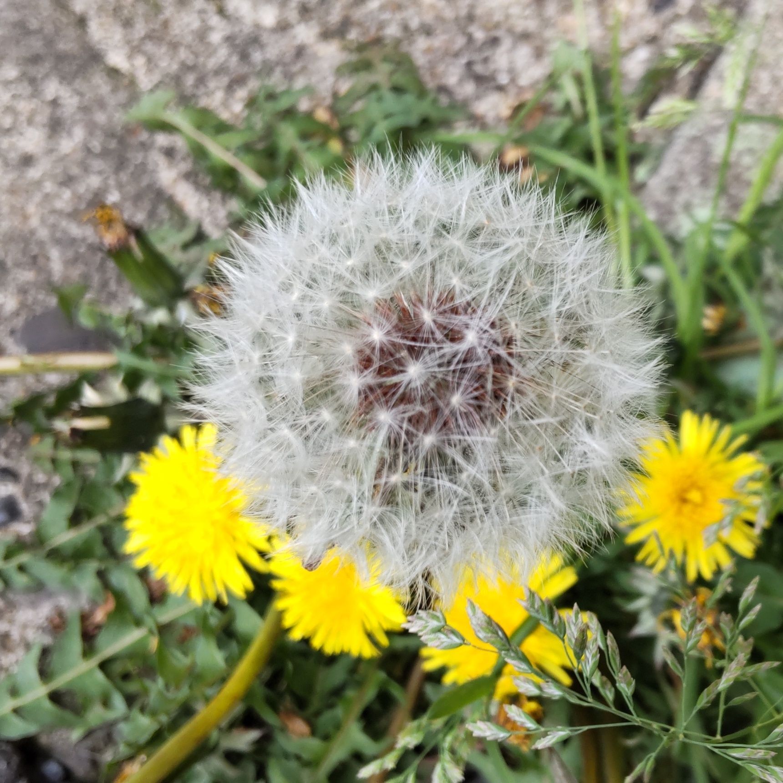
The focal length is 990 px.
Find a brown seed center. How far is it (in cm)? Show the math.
Position in the image: (434, 367)
Endpoints: (356, 363), (517, 373)
Apparent size = sqrt((517 - 356)**2 + (373 - 363)**2) = 161 px
Physical size ~ 1.6 cm
Depth = focal length * physical size / apparent size = 990 * 1.6 / 161 = 9.8 cm
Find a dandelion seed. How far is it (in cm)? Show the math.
Position in the image: (429, 370)
Endpoints: (206, 320), (648, 433)
Apparent size = sqrt((648 - 206)**2 + (433 - 320)**2) = 456 px
Physical size ~ 4.6 cm
Depth = focal length * physical size / apparent size = 990 * 4.6 / 456 = 10.0 cm
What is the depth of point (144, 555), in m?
0.12
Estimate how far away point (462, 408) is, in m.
0.10
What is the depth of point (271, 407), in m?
0.10
